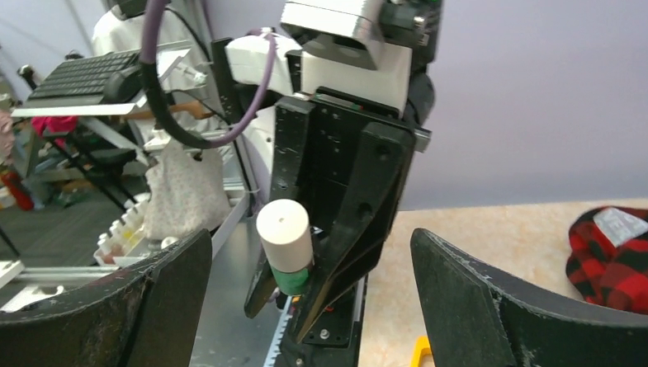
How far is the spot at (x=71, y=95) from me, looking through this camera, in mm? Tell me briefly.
Roughly 684 mm.

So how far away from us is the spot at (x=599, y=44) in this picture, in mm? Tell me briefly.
612 mm or so.

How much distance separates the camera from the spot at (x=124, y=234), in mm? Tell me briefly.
Estimated at 801 mm.

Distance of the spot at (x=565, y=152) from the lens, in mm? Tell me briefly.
That's 715 mm.

